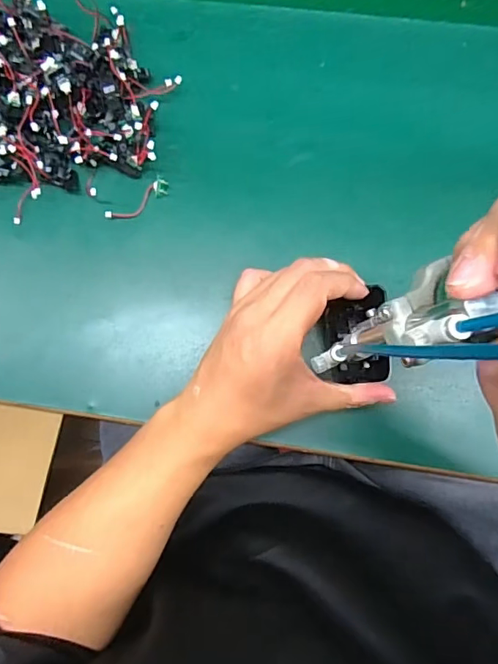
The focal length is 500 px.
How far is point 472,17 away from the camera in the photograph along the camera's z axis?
41.8 centimetres

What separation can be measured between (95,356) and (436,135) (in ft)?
1.037

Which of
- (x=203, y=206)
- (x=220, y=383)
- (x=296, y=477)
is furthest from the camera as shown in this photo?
(x=296, y=477)

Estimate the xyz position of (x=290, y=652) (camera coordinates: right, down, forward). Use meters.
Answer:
(0.021, 0.166, 0.253)

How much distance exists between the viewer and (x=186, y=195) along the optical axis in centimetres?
40.5

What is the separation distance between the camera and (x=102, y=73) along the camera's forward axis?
0.385m

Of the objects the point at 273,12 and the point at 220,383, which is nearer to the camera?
the point at 220,383

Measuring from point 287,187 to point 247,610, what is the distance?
30.2 centimetres

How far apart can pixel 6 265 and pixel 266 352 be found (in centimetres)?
24.1

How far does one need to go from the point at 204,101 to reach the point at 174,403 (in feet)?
0.779

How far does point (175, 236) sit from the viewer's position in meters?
0.403

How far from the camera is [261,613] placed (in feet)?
0.963

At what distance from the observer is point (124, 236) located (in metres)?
0.404

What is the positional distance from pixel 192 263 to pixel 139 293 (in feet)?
0.161

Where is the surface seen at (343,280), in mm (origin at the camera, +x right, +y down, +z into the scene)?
(59, -32, 326)

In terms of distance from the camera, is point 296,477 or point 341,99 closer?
point 341,99

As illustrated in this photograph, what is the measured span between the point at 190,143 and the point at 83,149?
86 mm

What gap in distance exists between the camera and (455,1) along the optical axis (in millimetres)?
423

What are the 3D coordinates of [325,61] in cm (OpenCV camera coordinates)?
(5.9, -21.3, 41.2)

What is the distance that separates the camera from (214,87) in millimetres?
401

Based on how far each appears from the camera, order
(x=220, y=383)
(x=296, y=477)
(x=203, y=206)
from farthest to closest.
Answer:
(x=296, y=477), (x=203, y=206), (x=220, y=383)

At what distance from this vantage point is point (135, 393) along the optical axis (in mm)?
393
